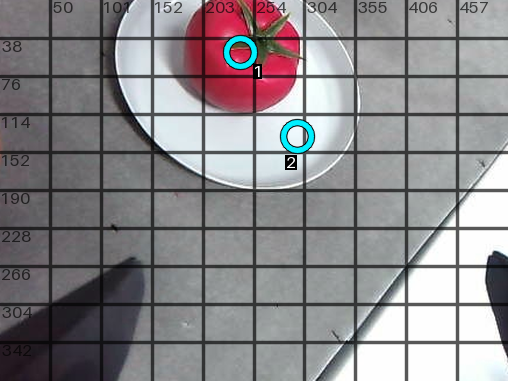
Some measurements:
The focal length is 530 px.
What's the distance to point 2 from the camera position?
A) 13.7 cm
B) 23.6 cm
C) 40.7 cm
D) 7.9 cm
C)
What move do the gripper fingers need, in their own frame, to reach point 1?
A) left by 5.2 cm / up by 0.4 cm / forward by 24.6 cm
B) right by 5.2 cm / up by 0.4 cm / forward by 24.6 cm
A)
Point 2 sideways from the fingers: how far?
Left by 1.6 cm
